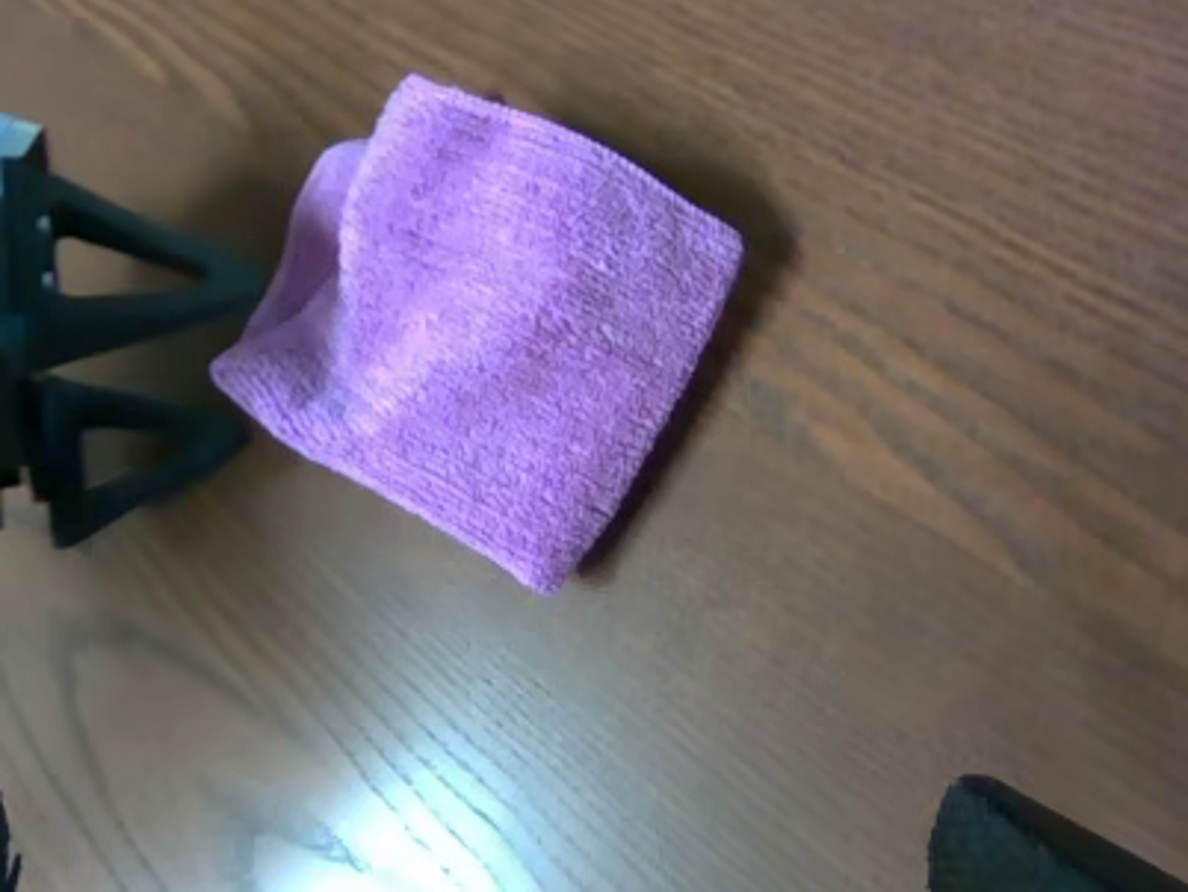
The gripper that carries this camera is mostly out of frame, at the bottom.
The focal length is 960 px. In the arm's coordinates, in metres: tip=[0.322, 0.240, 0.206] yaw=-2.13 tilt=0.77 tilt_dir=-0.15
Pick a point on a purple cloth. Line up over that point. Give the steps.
Purple cloth: pixel (462, 355)
Where the gripper would land: (714, 786)
Offset right in the image ≈ -0.065 m
Offset up in the image ≈ 0.132 m
Image right, in the arm's axes = (cos(yaw), sin(yaw)) = (cos(-2.13), sin(-2.13)) = (-0.531, -0.848)
Image up, in the arm's axes = (-sin(yaw), cos(yaw)) = (0.848, -0.531)
Move = offset right × image right + offset up × image up = -0.065 × (-0.531, -0.848) + 0.132 × (0.848, -0.531) = (0.146, -0.015) m
Goal = tip + move = (0.322, 0.240) + (0.146, -0.015) = (0.468, 0.225) m
Distance to move = √(0.146² + (-0.015)²) = 0.147 m
Lined up already (within 0.02 m)? 0.147 ≥ 0.02, so no
